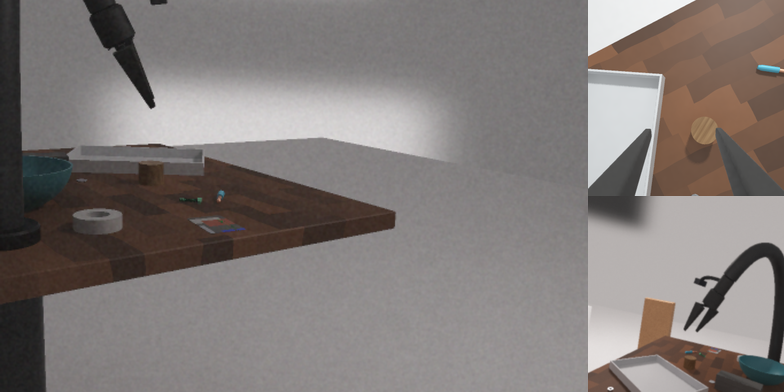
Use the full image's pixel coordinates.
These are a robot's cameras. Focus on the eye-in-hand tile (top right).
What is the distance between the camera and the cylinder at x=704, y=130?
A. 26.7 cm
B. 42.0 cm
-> A
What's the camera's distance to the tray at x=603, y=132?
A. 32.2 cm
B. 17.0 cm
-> A
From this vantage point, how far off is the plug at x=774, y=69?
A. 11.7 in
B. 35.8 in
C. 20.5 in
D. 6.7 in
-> A
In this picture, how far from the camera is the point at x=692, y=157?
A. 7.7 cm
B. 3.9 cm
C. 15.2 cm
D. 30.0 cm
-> D
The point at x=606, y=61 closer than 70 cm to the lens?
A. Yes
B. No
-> A
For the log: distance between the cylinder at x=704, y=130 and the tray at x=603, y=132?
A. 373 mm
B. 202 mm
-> B
